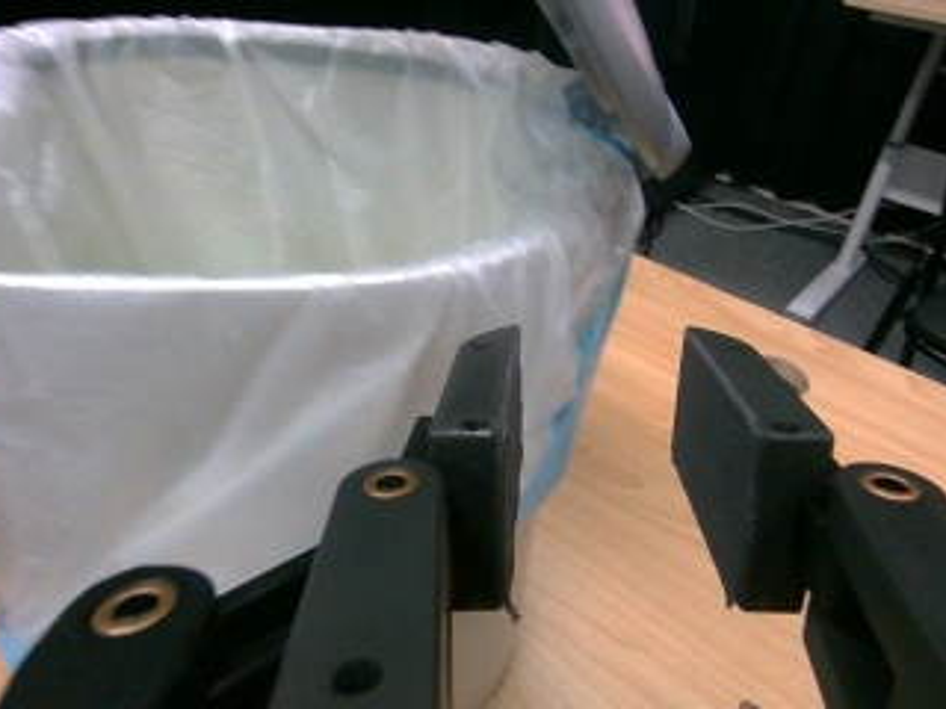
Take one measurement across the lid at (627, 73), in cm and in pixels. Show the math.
Physical size ≈ 1.4 cm
Opposite edges: (596, 93), (651, 59)
Size in pixels = √((651 - 596)² + (93 - 59)²) = 65 px
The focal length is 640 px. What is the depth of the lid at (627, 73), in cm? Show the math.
Distance from the camera = focal length × physical size / size in pixels = 640 × 1.4 / 65 = 13.8 cm
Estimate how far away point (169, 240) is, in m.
0.274
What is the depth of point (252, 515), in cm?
14.0
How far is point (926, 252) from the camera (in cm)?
95.5
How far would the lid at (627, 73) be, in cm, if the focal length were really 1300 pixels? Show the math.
Distance from the camera = focal length × physical size / size in pixels = 1300 × 1.4 / 65 = 28.0 cm
